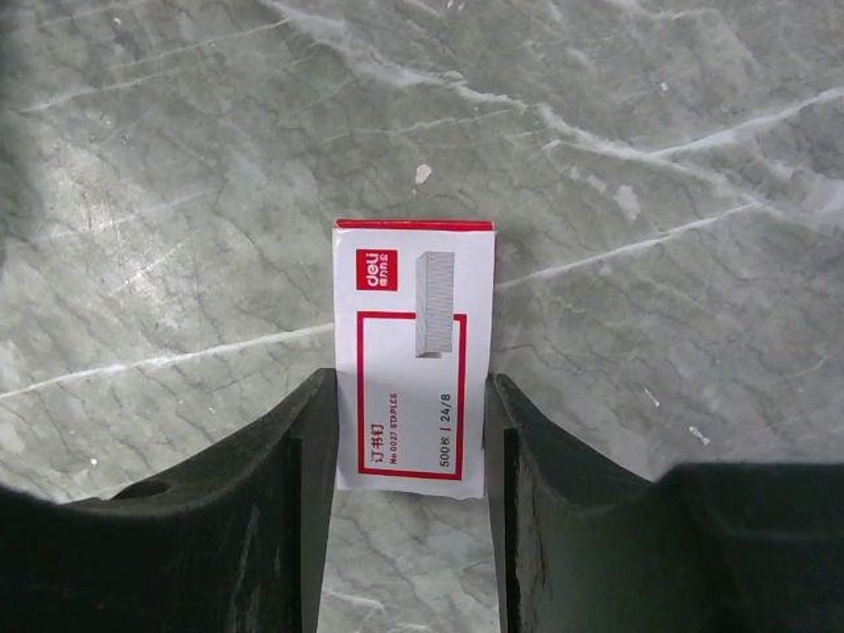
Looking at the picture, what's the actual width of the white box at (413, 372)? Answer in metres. 0.038 m
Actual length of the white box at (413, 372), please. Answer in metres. 0.069 m
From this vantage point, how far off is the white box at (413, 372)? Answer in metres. 0.141 m
